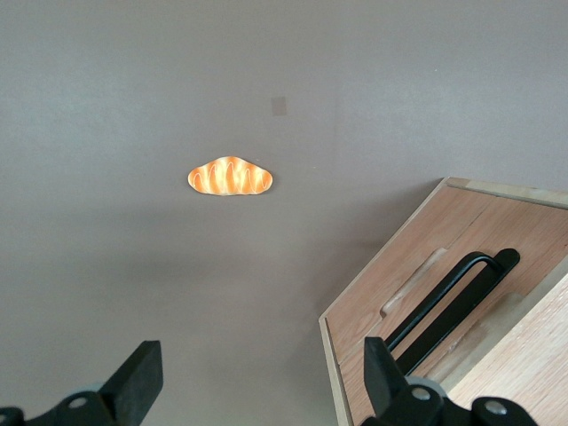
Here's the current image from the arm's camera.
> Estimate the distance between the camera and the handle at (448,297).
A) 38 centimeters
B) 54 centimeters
A
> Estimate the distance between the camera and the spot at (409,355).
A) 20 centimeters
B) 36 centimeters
B
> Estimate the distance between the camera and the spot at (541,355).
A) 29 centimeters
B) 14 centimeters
A
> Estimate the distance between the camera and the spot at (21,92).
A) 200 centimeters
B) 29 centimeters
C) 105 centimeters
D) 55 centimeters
D
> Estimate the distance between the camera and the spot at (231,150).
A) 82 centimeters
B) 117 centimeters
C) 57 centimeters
C
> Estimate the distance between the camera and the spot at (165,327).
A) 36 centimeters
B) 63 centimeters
B
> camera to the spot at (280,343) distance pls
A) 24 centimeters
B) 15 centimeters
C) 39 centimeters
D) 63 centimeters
D
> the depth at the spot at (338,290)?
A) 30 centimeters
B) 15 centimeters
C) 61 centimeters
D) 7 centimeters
C
